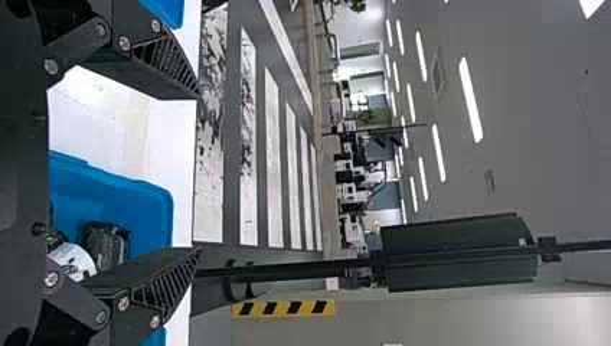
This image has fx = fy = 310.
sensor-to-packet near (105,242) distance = 0.41 meters
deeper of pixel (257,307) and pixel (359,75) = Pixel (359,75)
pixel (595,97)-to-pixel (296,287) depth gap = 2.09 meters
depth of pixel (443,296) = 2.22 meters
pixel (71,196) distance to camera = 0.40 meters
